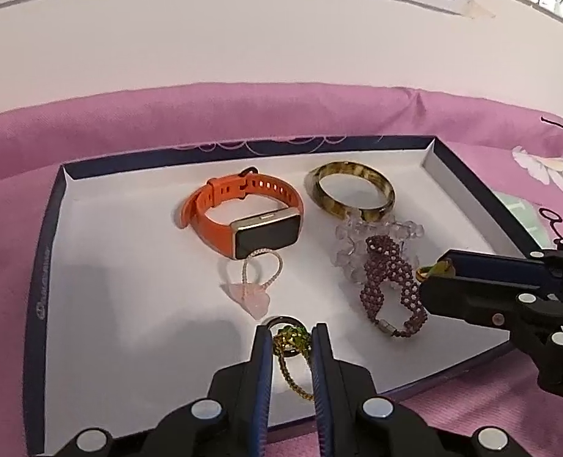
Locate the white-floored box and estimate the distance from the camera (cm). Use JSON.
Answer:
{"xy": [139, 300], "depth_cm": 18.3}

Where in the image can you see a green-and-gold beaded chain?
[288,367]

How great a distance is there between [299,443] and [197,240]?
0.420 feet

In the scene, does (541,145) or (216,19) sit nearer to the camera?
(216,19)

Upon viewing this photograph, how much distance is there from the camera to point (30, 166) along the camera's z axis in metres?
0.262

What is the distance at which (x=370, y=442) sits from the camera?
0.069 meters

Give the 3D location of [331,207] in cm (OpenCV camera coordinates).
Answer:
(3.3, -1.4, 25.0)

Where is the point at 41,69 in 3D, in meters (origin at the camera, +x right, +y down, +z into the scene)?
(-0.196, -0.131, 0.242)

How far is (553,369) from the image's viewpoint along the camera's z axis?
8.7 cm

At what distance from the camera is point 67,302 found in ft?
0.568

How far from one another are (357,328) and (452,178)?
0.555 ft

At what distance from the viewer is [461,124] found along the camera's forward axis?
14.95 inches

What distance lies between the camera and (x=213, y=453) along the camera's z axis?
0.068 meters

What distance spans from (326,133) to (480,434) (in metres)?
0.304

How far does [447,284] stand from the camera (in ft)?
0.471

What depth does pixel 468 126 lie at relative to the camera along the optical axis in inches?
15.14

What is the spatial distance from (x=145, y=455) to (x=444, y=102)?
16.16 inches

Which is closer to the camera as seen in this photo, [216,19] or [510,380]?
[510,380]

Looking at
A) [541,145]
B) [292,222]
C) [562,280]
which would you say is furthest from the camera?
[541,145]
